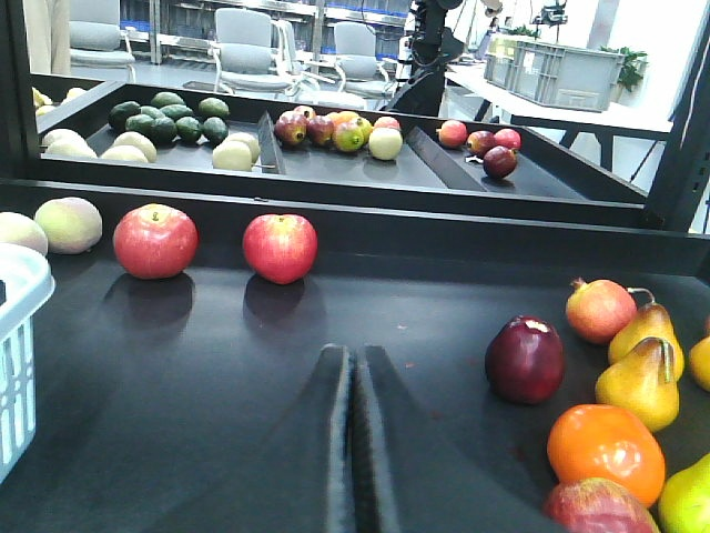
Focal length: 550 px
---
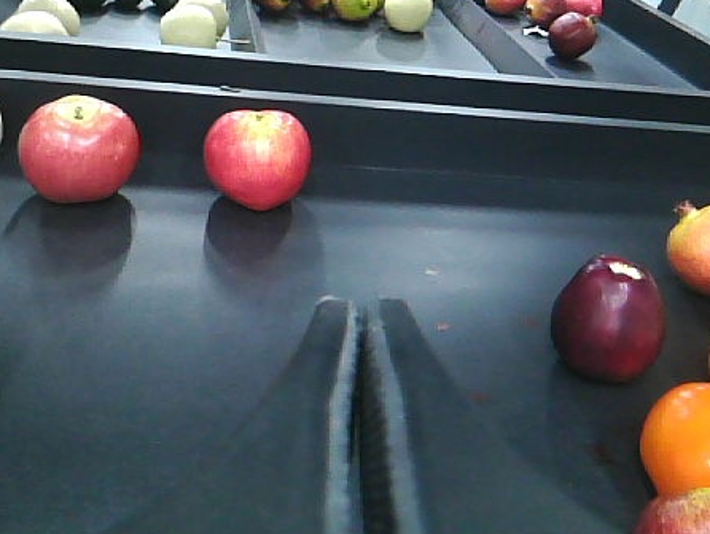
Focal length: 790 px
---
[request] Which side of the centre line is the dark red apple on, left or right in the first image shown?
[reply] Right
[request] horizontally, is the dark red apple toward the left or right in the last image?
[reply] Right
